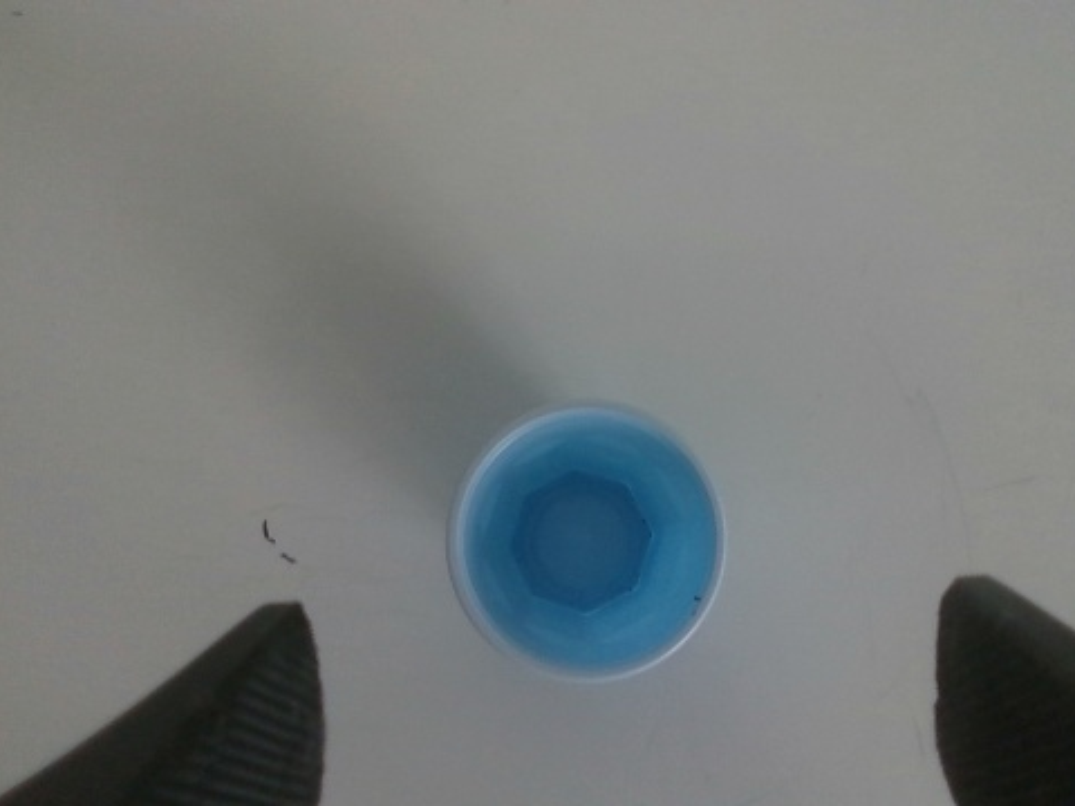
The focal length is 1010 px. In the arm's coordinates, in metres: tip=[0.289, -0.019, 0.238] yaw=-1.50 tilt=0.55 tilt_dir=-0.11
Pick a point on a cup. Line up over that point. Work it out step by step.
Cup: pixel (585, 540)
Going straight down, the gripper lands at: (557, 617)
Error right in the image ≈ 0.011 m
Error up in the image ≈ 0.024 m
Image right, in the arm's axes = (cos(yaw), sin(yaw)) = (cos(-1.50), sin(-1.50)) = (0.071, -0.997)
Image up, in the arm's axes = (-sin(yaw), cos(yaw)) = (0.997, 0.071)
Move = error right * image right + error up * image up = 0.011 * (0.071, -0.997) + 0.024 * (0.997, 0.071) = (0.025, -0.009) m
Target = tip + move = (0.289, -0.019) + (0.025, -0.009) = (0.314, -0.028) m
Length of the move = sqrt(0.025^2 + (-0.009)^2) = 0.027 m
Lined up before moving (within 0.02 m)? 0.027 >= 0.02, so no
